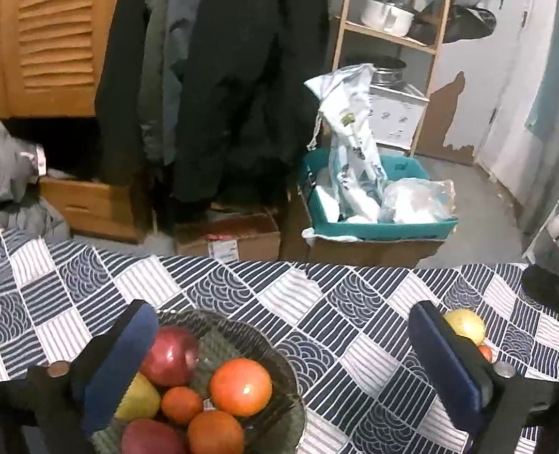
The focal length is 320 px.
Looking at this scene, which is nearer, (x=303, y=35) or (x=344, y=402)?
(x=344, y=402)

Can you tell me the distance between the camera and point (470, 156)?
5.869 ft

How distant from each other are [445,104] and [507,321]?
1.53 metres

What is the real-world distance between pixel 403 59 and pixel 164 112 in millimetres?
884

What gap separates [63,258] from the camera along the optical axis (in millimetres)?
404

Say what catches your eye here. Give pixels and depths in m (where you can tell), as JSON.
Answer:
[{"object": "checked blue-and-white tablecloth", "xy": [334, 328], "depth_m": 0.397}, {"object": "small orange fruit", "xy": [485, 351]}, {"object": "yellow pear", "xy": [141, 401], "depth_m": 0.267}, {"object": "biggest", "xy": [242, 385], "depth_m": 0.292}, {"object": "yellow apple", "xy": [465, 324], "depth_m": 0.381}]

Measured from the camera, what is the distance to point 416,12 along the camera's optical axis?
69.2 centimetres

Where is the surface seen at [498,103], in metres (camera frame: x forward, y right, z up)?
(1.533, 1.380, 0.761)

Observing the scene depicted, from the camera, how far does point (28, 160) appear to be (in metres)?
0.64

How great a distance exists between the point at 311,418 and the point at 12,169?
81.4 centimetres

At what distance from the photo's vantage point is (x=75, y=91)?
589 mm

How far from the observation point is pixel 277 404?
310 millimetres

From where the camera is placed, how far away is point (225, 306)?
16.22 inches

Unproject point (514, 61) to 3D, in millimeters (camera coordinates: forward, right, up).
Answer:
(1331, 1432, 981)

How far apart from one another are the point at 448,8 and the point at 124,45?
2.681 feet

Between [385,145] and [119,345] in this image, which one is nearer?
[119,345]

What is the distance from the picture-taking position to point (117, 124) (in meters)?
0.57

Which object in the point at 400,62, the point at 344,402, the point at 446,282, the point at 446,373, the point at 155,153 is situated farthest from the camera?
the point at 400,62
